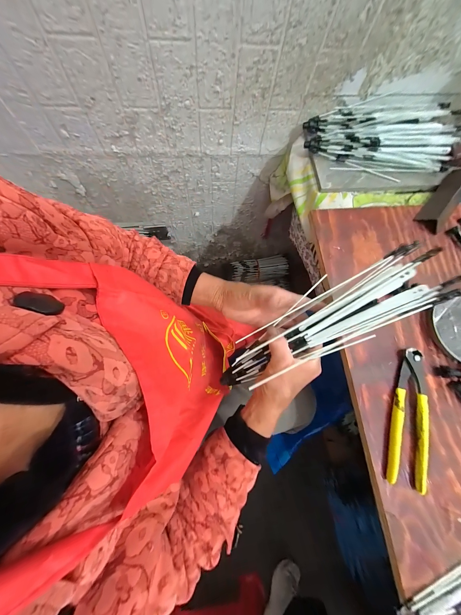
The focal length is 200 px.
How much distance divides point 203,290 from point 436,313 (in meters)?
0.41

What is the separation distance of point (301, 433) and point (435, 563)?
1.980 feet

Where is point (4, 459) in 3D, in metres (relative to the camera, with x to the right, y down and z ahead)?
(-0.130, 0.087, 0.117)

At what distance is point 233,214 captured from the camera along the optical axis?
77.7 cm

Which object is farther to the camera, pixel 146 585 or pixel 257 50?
pixel 257 50

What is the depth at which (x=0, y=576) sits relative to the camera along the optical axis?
90 mm

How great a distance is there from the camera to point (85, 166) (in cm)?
53.3

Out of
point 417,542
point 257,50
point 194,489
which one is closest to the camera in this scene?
point 194,489

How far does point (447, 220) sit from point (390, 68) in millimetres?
327

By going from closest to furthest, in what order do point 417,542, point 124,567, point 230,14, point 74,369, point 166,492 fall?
point 74,369 → point 124,567 → point 166,492 → point 417,542 → point 230,14

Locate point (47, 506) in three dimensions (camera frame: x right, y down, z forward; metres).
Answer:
(-0.100, 0.108, 0.111)

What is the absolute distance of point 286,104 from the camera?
455 mm

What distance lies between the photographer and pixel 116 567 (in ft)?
0.50

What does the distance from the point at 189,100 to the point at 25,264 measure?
0.50 metres

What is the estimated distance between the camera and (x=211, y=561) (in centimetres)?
25.2

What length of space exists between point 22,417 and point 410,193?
0.73 m

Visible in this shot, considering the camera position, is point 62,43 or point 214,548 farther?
point 62,43

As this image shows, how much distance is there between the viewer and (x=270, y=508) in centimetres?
104.1

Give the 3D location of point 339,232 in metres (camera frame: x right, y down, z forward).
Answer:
(0.222, -0.153, 0.418)

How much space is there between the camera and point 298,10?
331 mm

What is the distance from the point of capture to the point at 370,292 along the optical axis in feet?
0.83

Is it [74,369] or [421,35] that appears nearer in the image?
[74,369]

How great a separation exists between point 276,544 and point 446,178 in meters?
1.50
